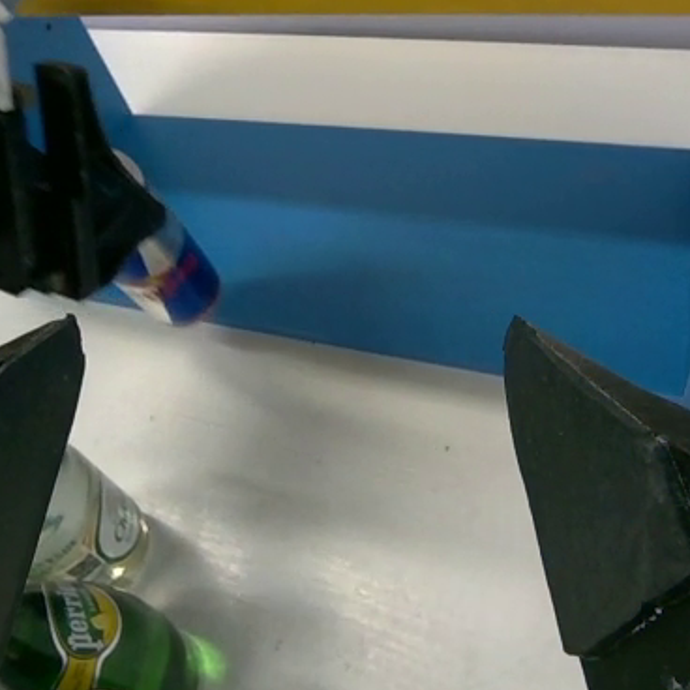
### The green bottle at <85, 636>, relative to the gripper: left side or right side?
left

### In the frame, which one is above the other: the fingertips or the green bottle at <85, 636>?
the fingertips

